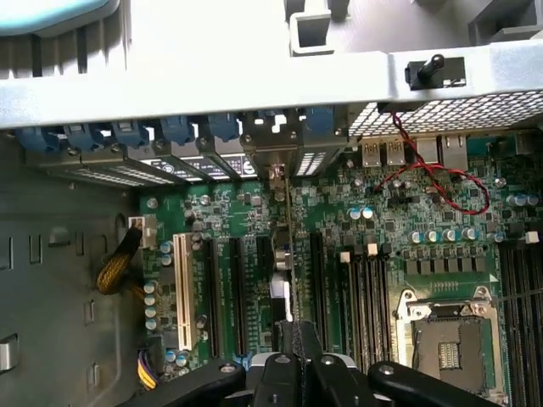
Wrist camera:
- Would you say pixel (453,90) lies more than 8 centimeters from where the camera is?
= Yes
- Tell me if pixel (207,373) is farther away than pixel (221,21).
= No
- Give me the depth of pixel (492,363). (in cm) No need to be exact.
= 25
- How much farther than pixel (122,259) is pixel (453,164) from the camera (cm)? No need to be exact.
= 3
